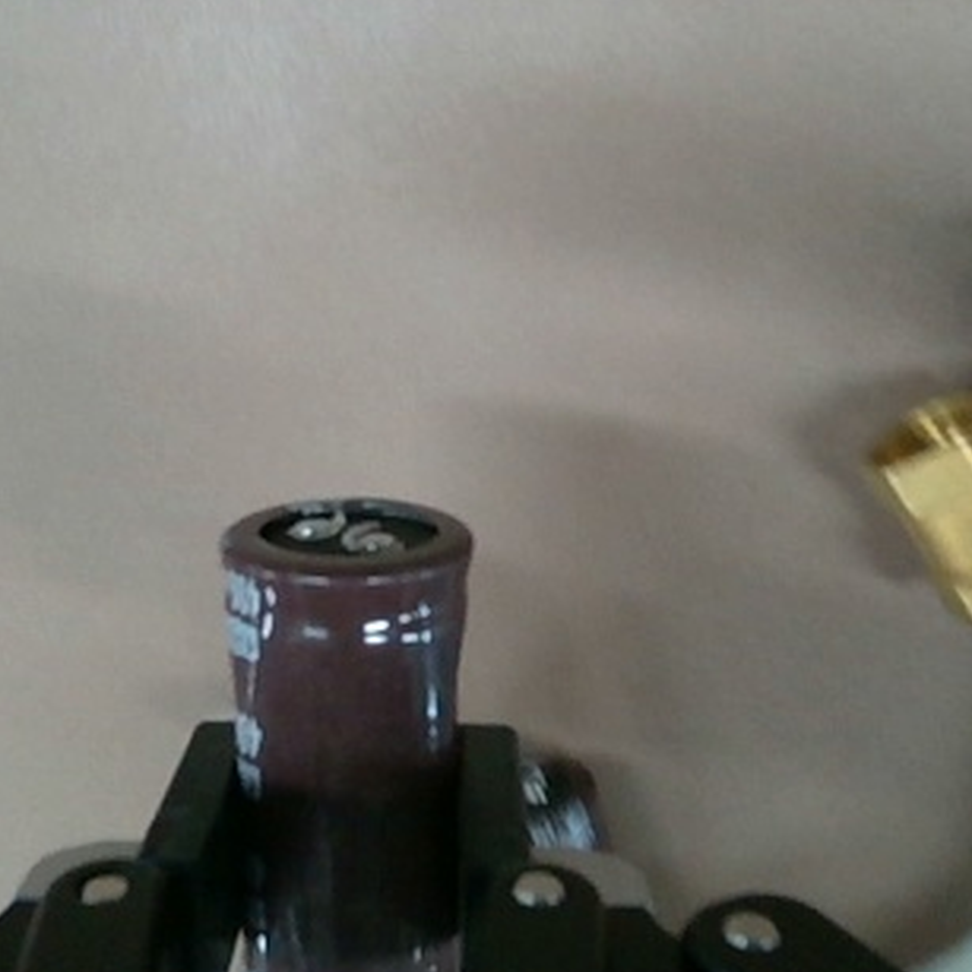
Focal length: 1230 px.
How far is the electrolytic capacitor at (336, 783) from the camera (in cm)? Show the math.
Physical size: about 2.5 cm
Edge pixels: (242, 783), (454, 783)
Apparent size = 454 - 242 = 212 px
Depth = focal length * physical size / apparent size = 1230 * 2.5 / 212 = 14.5 cm
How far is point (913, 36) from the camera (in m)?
0.210
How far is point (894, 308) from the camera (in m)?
0.220
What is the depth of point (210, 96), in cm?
23.4
